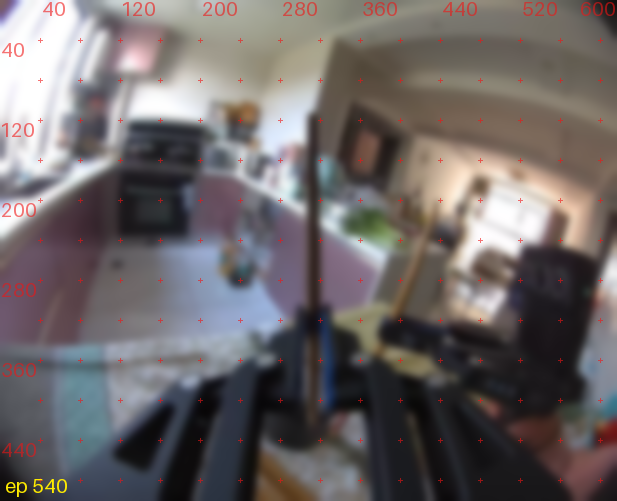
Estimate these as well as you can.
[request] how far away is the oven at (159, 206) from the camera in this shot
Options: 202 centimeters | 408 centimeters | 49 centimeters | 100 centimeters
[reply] 202 centimeters
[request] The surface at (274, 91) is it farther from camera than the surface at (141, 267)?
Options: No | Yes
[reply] Yes
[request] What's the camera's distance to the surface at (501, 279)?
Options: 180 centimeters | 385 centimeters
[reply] 385 centimeters
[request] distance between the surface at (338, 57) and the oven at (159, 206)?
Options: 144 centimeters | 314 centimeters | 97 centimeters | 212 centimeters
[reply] 212 centimeters
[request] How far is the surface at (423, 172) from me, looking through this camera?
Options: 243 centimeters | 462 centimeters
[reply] 462 centimeters
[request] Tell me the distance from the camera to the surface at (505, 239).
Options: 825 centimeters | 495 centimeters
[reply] 495 centimeters
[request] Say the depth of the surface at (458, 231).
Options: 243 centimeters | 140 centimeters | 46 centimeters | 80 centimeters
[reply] 243 centimeters
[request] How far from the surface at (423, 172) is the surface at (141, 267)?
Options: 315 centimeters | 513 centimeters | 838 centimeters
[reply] 513 centimeters
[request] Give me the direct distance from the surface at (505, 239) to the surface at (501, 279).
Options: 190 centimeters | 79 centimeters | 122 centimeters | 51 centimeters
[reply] 190 centimeters
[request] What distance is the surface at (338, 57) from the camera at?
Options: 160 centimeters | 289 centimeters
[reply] 160 centimeters
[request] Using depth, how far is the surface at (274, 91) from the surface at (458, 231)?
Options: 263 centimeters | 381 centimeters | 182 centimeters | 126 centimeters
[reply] 263 centimeters
